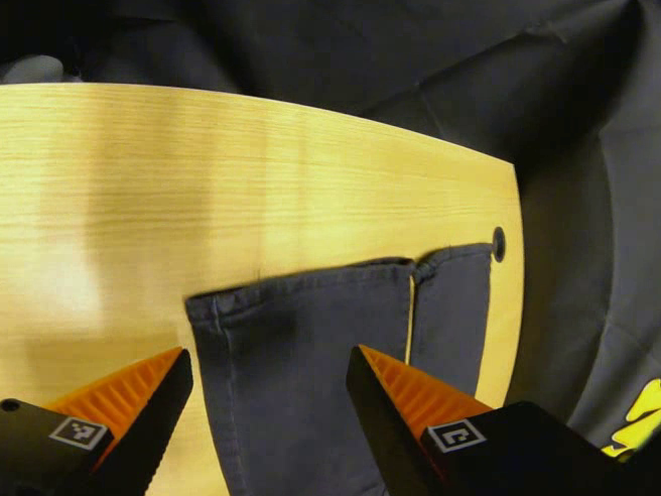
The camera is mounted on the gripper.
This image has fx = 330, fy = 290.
In this image, the depth of the surface at <47, 218> is roughly 11.8 cm.
In camera coordinates, the surface at <308, 73> has a depth of 59.5 cm.
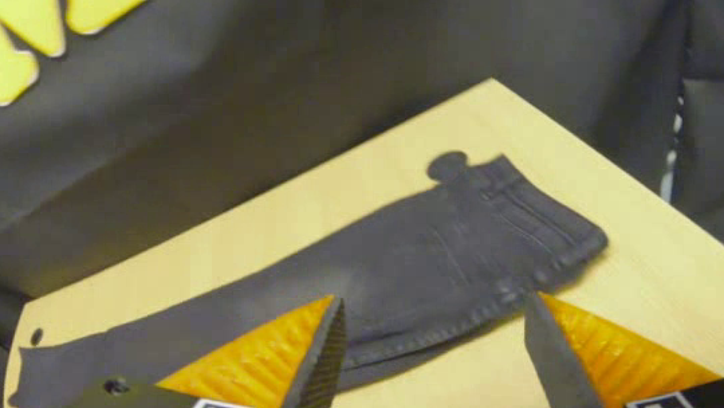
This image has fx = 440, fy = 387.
In this image, the depth of the surface at <697, 293> is roughly 23.3 cm.
In camera coordinates, the surface at <606, 219> has a depth of 32.4 cm.
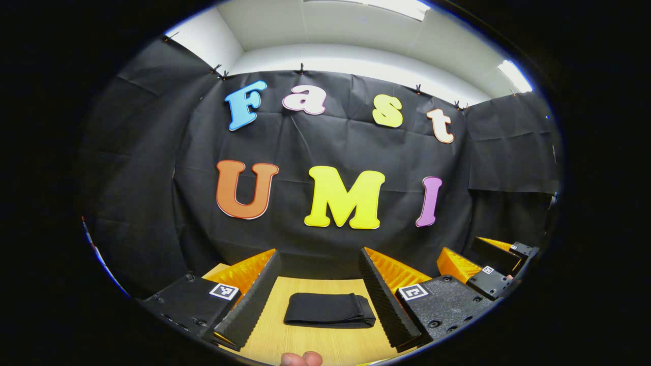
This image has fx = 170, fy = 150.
In this image, the depth of the surface at <409, 133> is roughly 68.4 cm.
In camera coordinates, the surface at <234, 81> has a depth of 61.1 cm.
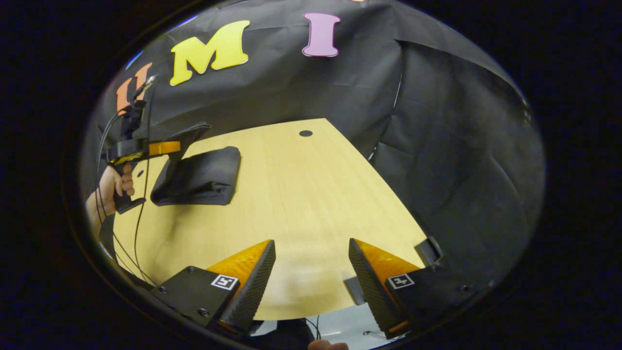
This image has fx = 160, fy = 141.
In this image, the depth of the surface at <283, 172> is roughly 45.3 cm.
In camera coordinates, the surface at <355, 84> has a depth of 63.5 cm.
